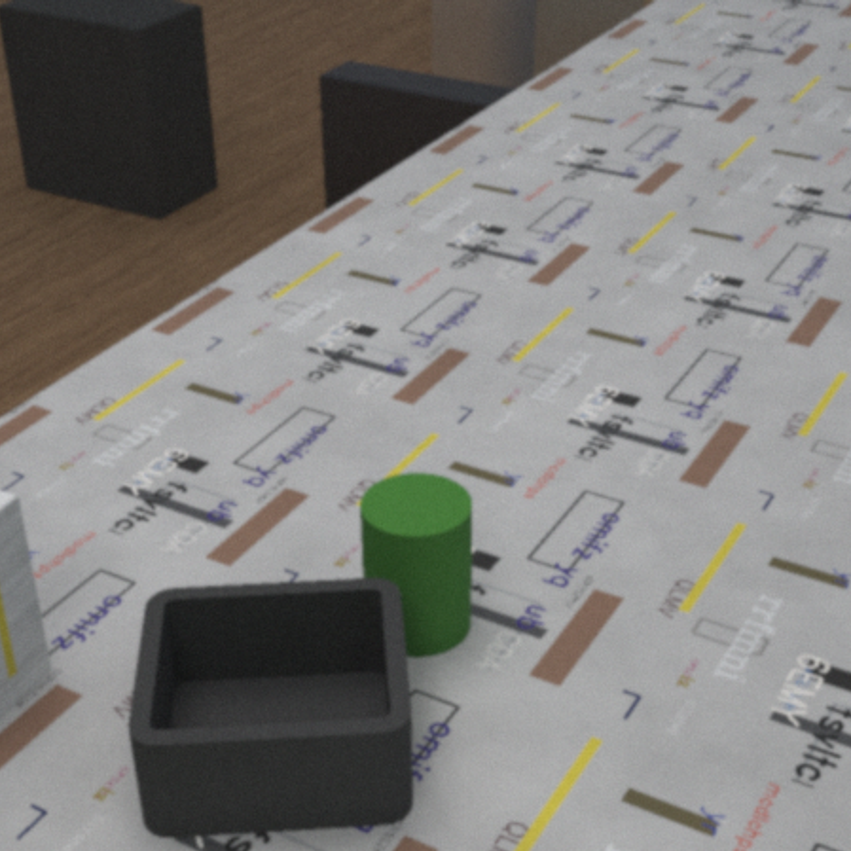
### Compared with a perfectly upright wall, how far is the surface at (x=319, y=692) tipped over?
about 90 degrees

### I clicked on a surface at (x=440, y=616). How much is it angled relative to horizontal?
about 90 degrees

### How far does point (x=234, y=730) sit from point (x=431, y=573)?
about 4.7 inches

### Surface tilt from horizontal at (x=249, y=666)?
about 90 degrees

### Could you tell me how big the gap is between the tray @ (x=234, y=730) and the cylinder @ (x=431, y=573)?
about 0.4 inches

